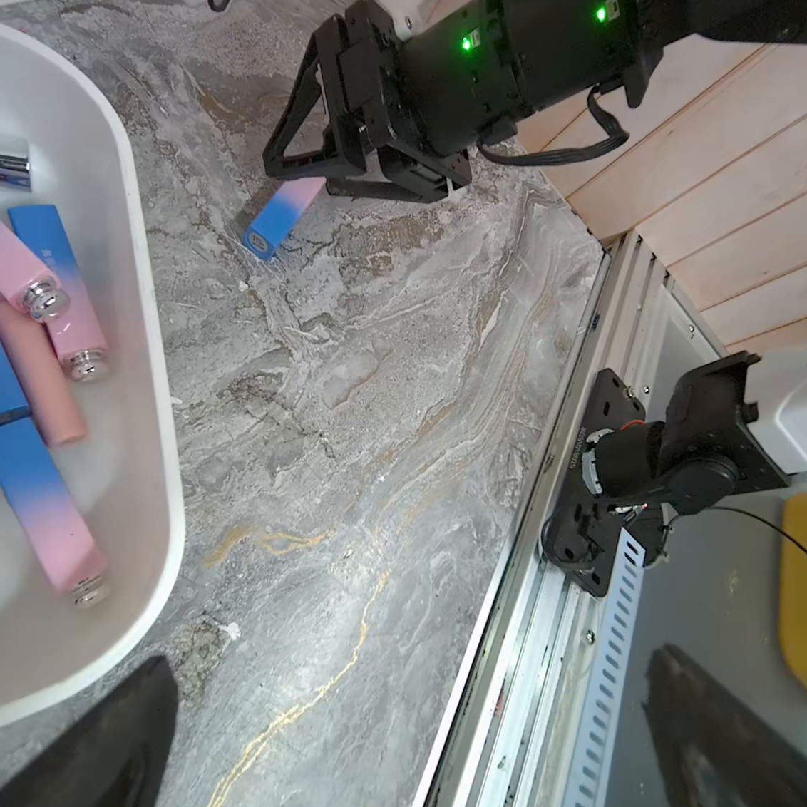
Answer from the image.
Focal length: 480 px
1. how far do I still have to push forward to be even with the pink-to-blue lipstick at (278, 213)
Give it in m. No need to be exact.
0.26 m
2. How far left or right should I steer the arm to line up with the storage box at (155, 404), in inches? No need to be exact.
4 in to the left
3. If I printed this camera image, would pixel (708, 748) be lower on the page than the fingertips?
yes
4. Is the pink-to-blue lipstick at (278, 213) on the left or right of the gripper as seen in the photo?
left
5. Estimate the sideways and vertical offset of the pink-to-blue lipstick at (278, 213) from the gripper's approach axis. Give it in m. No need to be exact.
0.09 m to the left, then 0.05 m up
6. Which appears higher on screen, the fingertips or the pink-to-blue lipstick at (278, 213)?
the pink-to-blue lipstick at (278, 213)
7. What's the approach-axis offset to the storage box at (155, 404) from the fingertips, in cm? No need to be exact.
11 cm
